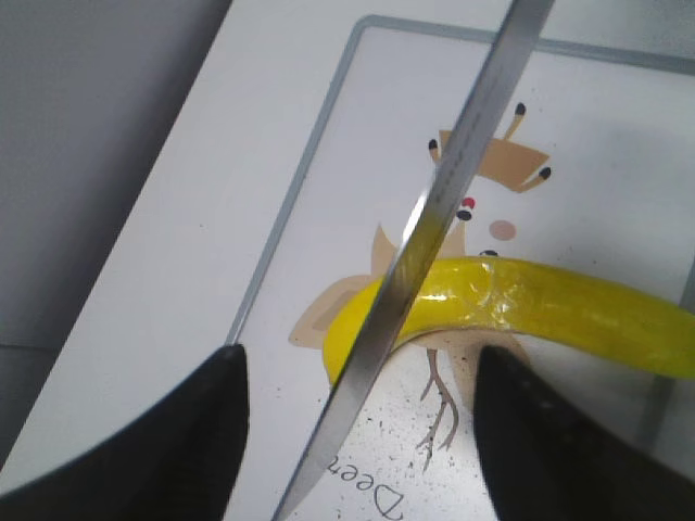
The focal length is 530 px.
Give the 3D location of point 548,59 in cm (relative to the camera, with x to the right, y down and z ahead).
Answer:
(11.3, -10.3, 30.3)

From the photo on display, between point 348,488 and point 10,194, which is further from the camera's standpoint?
point 10,194

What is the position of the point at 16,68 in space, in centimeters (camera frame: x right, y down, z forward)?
(-20.3, -10.7, 33.1)

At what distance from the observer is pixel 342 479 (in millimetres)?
281

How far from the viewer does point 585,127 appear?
286mm

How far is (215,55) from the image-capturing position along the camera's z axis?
403mm

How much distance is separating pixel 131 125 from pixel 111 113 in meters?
0.020

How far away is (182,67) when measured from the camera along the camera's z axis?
0.428 meters

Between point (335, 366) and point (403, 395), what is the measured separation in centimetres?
3.9

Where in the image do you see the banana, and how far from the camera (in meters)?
(554, 305), 0.235 meters

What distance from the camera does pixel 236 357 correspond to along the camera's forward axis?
109mm

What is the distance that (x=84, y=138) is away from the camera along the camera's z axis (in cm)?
38.1

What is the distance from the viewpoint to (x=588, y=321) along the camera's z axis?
0.754 feet

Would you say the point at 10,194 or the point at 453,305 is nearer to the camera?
the point at 453,305

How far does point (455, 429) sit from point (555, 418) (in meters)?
0.192

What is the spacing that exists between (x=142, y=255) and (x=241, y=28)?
0.597 ft

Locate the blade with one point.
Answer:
(434,228)

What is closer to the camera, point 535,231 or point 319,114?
point 535,231

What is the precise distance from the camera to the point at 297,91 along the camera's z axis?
36.5 cm
